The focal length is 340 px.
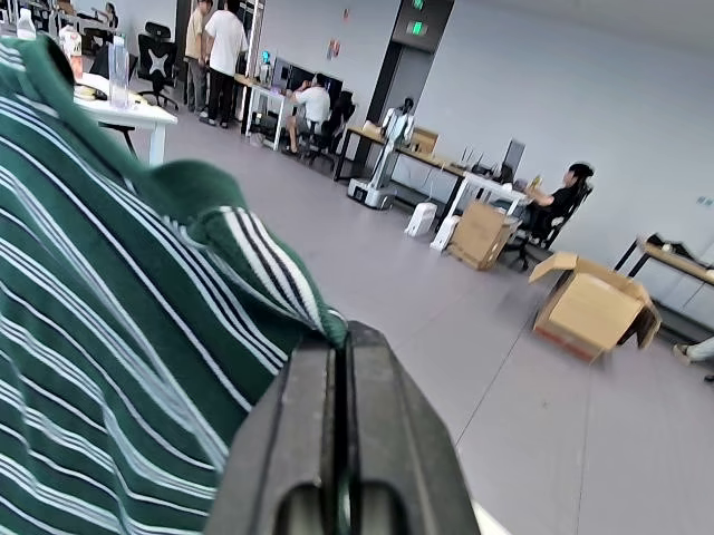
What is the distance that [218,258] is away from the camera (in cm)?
8.7

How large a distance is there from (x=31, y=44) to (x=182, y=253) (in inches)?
3.52

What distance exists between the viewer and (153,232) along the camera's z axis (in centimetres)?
11.4

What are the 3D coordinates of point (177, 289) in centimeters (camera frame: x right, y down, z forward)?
(-5.7, -0.1, 11.0)

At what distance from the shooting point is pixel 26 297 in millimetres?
122

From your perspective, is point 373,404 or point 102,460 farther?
point 102,460

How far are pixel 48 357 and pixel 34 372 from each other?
0.098ft

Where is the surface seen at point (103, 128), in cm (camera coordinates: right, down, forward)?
(-7.9, -5.1, 10.7)

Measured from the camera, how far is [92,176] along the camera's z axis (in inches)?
4.08

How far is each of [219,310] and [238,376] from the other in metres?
0.02

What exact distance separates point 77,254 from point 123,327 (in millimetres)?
26

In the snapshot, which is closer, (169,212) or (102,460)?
(169,212)

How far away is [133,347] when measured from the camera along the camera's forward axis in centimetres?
10.6

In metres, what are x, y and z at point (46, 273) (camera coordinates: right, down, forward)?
(-0.105, -0.006, 0.115)

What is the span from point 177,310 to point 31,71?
0.12 meters

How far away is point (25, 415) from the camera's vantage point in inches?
6.73

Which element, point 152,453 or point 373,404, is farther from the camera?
point 152,453

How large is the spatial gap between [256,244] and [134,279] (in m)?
0.06

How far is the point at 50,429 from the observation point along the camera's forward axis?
6.91 inches

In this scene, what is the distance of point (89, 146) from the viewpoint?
10.6 centimetres

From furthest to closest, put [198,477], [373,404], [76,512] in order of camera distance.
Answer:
[76,512] > [198,477] > [373,404]

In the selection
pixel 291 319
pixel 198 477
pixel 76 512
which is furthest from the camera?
pixel 76 512

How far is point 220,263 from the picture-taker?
8.7 centimetres
